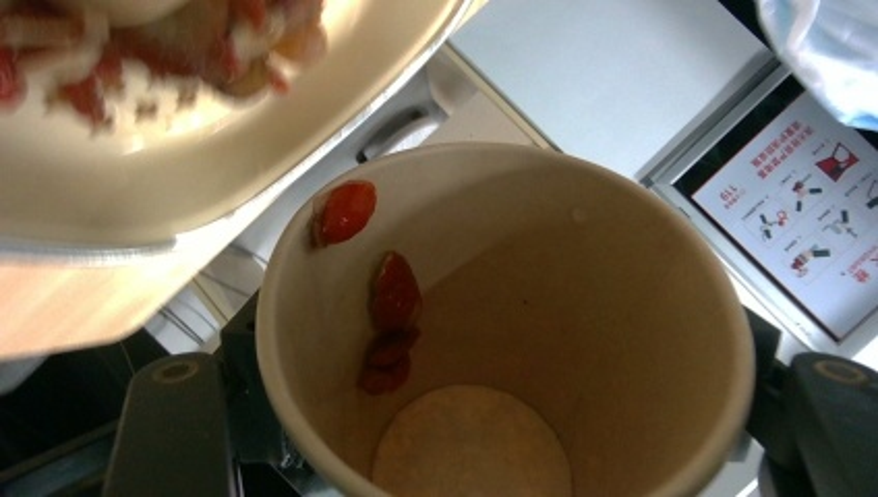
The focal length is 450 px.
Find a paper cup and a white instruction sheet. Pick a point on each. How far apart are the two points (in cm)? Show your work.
Paper cup: at (508, 322), depth ≈ 13.8 cm
White instruction sheet: at (802, 222), depth ≈ 132.3 cm
Difference across the image ≈ 106.3 cm
Depth difference = 132.3 − 13.8 = 118.5 cm
Straight-line distance = √(difference across the image² + depth difference²) = √(106.3² + 118.5²) = 159.2 cm
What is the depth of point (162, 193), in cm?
12.9
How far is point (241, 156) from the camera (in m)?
0.14
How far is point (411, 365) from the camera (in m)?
0.14
